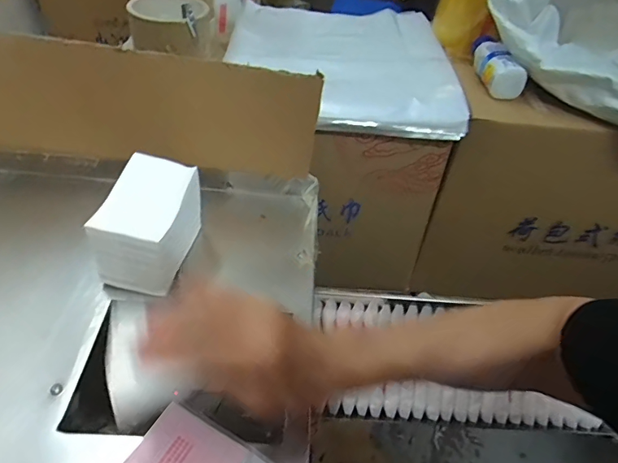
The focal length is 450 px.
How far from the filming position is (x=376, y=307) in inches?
19.69

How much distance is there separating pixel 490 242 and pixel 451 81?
0.28 meters

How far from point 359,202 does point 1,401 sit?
19.89 inches

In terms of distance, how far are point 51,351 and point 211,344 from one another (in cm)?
20.9

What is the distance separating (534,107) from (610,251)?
11.79 inches

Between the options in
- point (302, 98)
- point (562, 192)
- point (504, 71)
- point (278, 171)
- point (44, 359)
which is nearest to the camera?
point (44, 359)

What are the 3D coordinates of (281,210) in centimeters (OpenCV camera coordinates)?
(-3.4, -2.6, 56.8)

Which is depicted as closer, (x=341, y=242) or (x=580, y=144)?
(x=580, y=144)

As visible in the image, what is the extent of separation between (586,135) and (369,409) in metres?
0.46

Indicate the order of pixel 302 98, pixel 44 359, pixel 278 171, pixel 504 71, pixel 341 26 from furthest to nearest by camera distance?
pixel 341 26
pixel 504 71
pixel 278 171
pixel 302 98
pixel 44 359

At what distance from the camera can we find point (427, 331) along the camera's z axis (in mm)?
364

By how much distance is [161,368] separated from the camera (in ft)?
0.93

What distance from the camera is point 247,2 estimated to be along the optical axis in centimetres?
81.0

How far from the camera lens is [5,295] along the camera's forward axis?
0.43 m

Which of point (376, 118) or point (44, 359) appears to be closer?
point (44, 359)

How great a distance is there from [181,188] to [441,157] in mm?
372

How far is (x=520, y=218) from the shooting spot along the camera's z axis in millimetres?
707

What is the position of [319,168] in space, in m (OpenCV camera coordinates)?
(0.016, -0.093, 0.666)

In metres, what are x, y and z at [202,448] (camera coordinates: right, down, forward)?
(-0.079, 0.162, 0.337)

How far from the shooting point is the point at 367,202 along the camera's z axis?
0.70m

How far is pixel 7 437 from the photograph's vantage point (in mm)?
363

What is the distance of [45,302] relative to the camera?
0.43 metres

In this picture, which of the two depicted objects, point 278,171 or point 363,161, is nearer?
point 278,171
